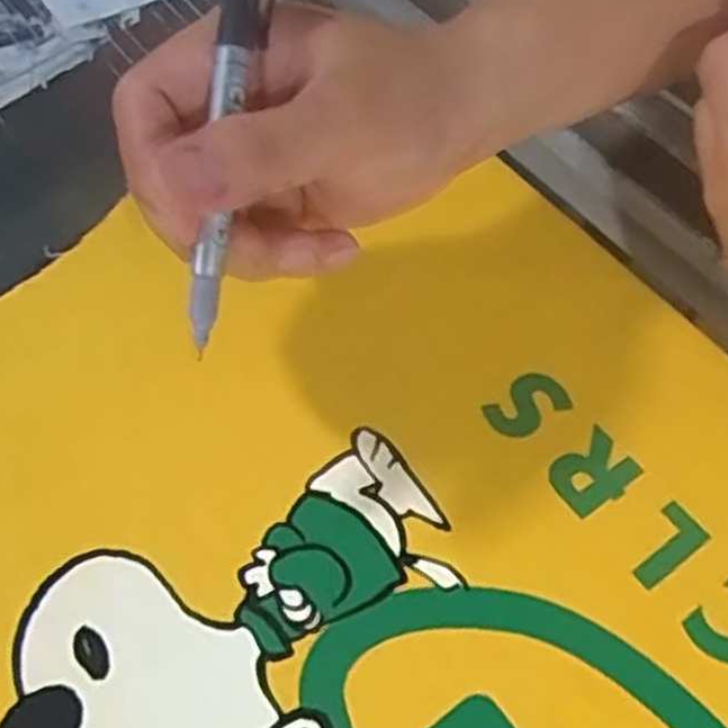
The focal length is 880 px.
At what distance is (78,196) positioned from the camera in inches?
15.14

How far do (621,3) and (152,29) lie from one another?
250mm

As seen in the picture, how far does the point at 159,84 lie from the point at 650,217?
24.7 centimetres

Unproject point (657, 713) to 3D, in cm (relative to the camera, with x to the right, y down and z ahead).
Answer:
(8.5, 10.1, 26.4)

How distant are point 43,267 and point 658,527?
0.808 feet

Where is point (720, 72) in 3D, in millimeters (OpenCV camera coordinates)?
(129, -105, 311)

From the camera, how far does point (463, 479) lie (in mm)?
306

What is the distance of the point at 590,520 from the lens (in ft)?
0.987

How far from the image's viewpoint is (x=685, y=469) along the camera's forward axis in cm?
31.5

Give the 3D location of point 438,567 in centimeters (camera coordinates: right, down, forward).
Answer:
(2.4, 6.4, 28.6)

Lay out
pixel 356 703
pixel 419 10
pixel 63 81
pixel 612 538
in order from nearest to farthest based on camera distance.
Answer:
1. pixel 356 703
2. pixel 612 538
3. pixel 63 81
4. pixel 419 10

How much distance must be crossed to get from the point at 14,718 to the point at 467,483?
0.154 meters

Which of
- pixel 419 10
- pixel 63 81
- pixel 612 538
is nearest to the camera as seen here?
pixel 612 538

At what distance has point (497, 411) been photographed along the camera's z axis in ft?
1.061

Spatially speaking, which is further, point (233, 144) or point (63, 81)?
point (63, 81)

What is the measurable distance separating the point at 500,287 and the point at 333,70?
13.7cm

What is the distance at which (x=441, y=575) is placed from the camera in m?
0.285

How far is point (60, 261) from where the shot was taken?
342 mm

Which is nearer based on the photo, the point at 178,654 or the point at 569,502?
the point at 178,654

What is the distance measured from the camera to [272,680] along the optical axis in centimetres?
26.3

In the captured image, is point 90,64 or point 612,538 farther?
point 90,64

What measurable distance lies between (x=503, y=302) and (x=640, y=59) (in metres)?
0.110

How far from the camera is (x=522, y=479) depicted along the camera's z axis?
309 mm
